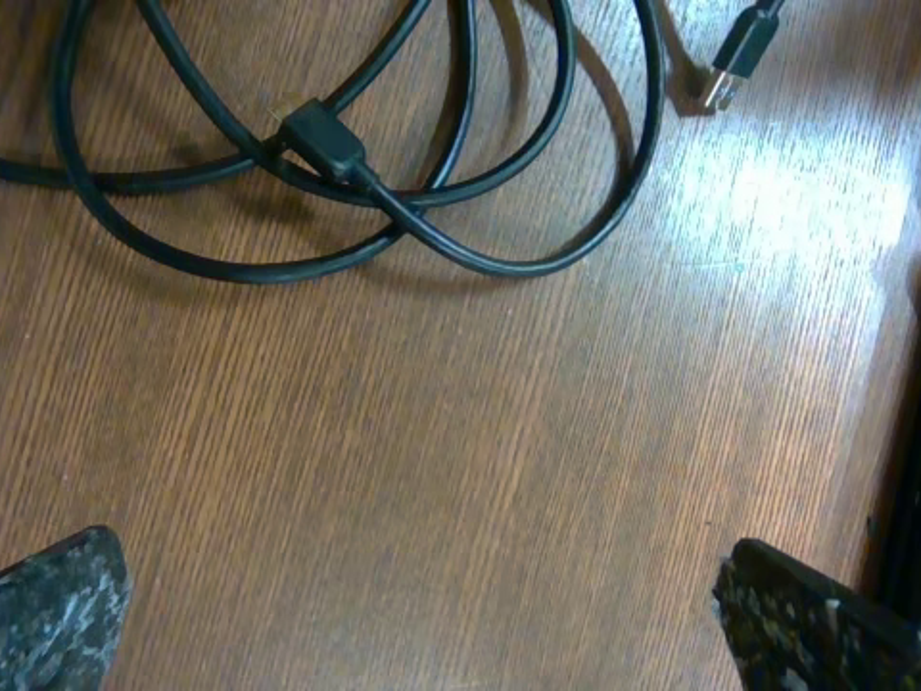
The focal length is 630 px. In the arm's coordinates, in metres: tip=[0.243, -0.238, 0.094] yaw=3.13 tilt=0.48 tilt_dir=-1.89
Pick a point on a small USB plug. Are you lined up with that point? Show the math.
Small USB plug: pixel (718, 85)
Where the gripper would land: (381, 452)
Error right in the picture ≈ 0.120 m
Error up in the picture ≈ 0.128 m
Picture right, in the arm's axes = (cos(yaw), sin(yaw)) = (cos(3.13), sin(3.13)) = (-1.000, 0.012)
Picture up, in the arm's axes = (-sin(yaw), cos(yaw)) = (-0.012, -1.000)
Move = error right × picture right + error up × picture up = 0.120 × (-1.000, 0.012) + 0.128 × (-0.012, -1.000) = (-0.122, -0.127) m
Goal = tip + move = (0.243, -0.238) + (-0.122, -0.127) = (0.121, -0.365) m
Length of the move = √((-0.122)² + (-0.127)²) = 0.176 m
Lined up (within 0.02 m)? 0.176 ≥ 0.02, so no
